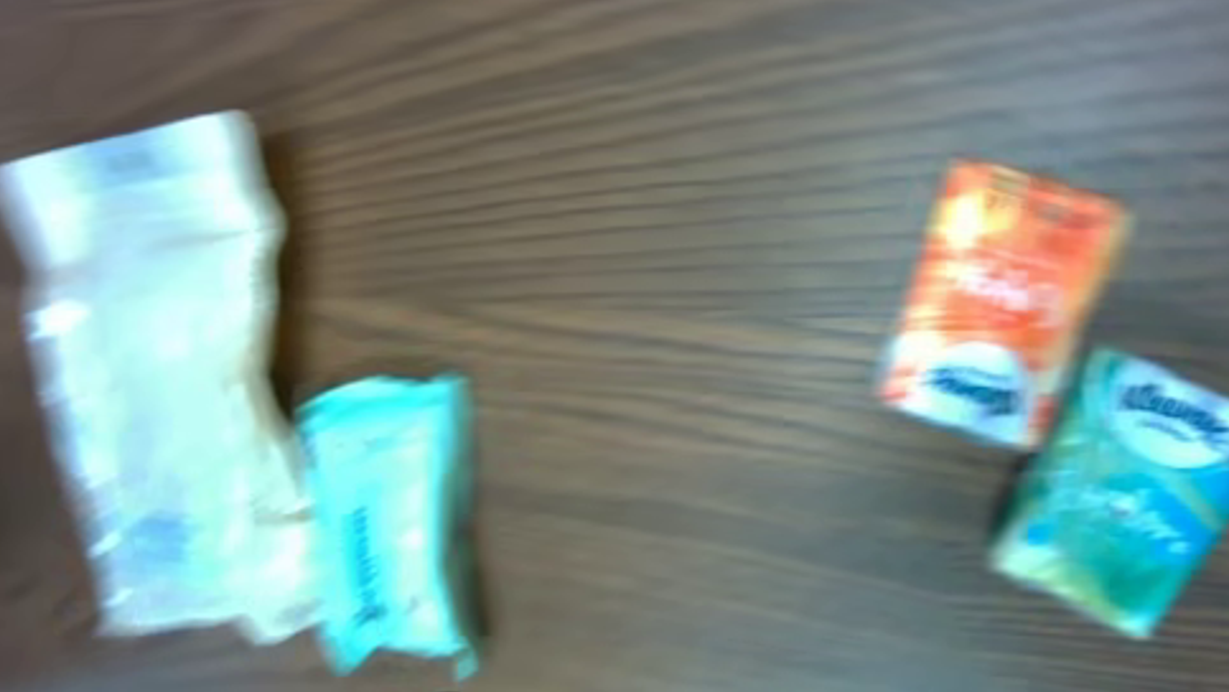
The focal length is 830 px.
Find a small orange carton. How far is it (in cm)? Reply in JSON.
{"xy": [1021, 248], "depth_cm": 23.5}
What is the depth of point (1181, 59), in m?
0.238
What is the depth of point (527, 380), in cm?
33.0
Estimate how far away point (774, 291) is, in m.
0.290
